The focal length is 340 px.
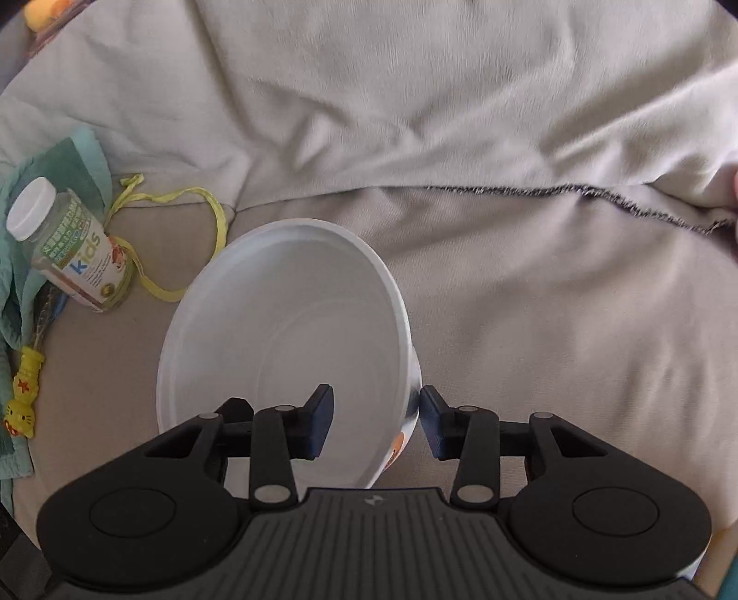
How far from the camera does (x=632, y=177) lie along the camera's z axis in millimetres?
250

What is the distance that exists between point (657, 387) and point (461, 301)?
0.172 meters

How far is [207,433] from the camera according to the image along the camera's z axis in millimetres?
77

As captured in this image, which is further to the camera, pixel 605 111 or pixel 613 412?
pixel 605 111

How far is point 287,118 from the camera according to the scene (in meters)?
0.308

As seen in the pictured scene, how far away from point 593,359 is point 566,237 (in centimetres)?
10.6

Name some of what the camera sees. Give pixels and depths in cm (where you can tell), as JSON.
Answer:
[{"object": "yellow toy charm", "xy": [23, 402]}, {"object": "teal cloth", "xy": [19, 286]}, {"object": "yellow band", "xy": [217, 217]}, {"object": "white cap", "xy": [32, 208]}, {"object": "bowl", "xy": [286, 333], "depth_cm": 16.8}, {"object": "rumpled cream blanket", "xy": [415, 116], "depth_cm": 28.1}]

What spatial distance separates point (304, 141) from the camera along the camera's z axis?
0.325 m

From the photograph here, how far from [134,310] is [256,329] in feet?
0.746

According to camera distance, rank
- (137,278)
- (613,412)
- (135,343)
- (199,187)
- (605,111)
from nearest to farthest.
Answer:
(613,412) → (605,111) → (135,343) → (137,278) → (199,187)

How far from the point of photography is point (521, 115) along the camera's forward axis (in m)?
0.250

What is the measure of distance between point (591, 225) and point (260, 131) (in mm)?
350

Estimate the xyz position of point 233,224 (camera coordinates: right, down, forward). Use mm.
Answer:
(-150, -94, 341)

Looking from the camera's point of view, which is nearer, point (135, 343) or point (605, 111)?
point (605, 111)

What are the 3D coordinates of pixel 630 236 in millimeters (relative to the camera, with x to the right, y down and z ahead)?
(234, -69, 245)

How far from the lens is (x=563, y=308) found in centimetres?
22.4

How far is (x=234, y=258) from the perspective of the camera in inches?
6.17

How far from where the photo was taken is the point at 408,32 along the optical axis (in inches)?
8.11
